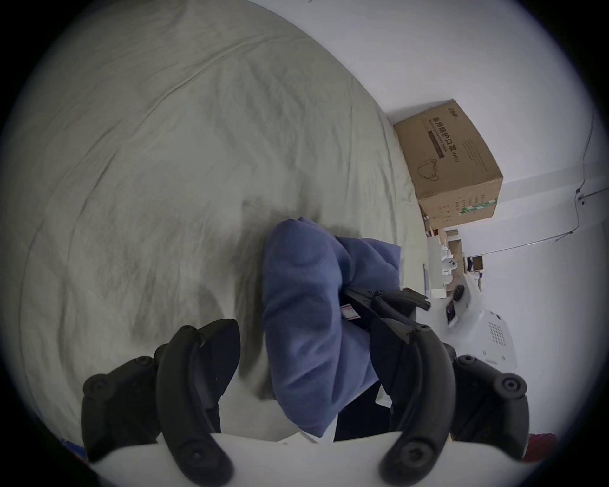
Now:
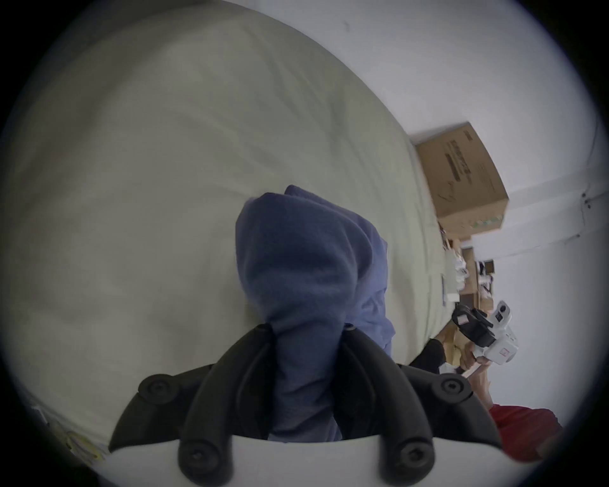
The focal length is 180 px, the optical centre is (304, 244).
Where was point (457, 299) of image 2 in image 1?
[443, 295]
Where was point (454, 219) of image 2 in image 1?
[438, 201]
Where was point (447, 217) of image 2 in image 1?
[429, 198]
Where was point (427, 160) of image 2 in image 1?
[406, 138]
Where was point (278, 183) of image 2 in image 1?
out of view
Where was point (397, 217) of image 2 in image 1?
[321, 150]
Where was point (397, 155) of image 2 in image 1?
[351, 105]
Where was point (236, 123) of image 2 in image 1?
out of view
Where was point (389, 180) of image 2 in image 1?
[318, 109]
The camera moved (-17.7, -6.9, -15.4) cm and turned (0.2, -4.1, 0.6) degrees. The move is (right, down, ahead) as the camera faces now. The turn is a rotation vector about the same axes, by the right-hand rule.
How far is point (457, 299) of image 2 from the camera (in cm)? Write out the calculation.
Match in image 1: (443, 295)
Lens distortion: too large to triangulate
Depth: about 84.0 cm
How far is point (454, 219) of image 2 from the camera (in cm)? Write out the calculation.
Match in image 1: (438, 201)
Lens distortion: too large to triangulate
Depth: about 86.3 cm
